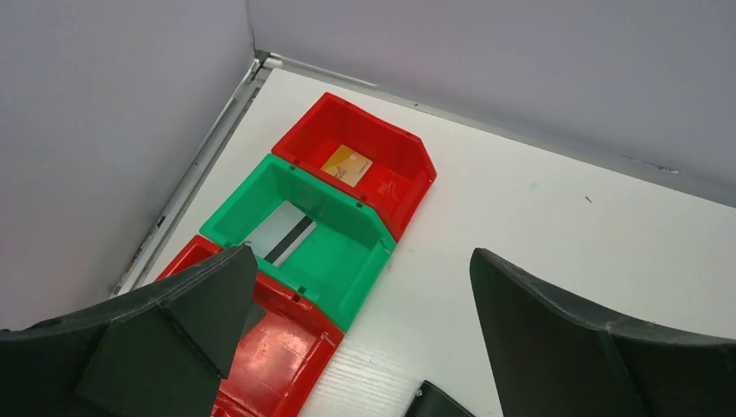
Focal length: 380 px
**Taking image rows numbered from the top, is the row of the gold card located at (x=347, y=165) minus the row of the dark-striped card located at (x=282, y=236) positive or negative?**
Negative

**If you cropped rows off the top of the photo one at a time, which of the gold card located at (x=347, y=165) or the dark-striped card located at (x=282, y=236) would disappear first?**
The gold card

